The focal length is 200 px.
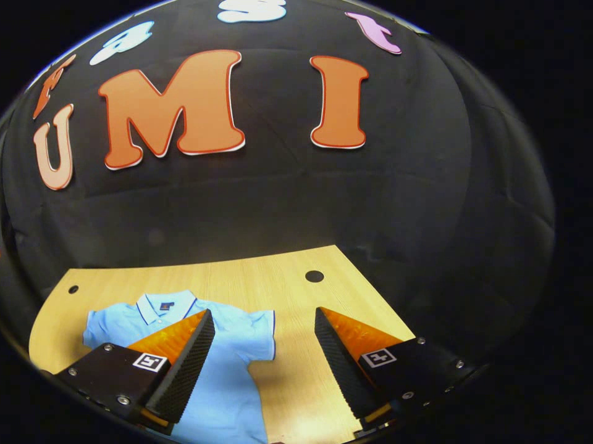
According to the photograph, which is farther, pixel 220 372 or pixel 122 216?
pixel 122 216

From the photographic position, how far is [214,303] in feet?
1.385

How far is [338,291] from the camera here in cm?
48.5

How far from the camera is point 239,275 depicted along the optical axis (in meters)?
0.540

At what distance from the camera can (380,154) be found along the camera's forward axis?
0.512 m

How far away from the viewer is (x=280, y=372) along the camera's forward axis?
10.14 inches

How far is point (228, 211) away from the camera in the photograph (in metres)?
0.498

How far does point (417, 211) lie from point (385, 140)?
0.944ft

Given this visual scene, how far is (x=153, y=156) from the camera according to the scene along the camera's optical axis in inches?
13.45

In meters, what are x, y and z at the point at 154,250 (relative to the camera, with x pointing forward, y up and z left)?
(0.501, -0.101, 0.444)

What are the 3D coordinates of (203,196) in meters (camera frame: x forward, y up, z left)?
(0.450, 0.075, 0.230)

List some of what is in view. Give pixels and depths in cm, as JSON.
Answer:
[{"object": "shirt", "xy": [227, 370], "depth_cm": 24.7}]

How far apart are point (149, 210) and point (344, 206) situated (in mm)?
568

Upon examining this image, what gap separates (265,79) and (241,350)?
2.130ft

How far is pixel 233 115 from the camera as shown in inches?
13.85

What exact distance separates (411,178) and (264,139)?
1.635 ft

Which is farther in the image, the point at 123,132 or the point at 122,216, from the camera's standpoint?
the point at 122,216

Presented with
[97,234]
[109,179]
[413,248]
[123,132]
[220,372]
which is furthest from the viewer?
[413,248]
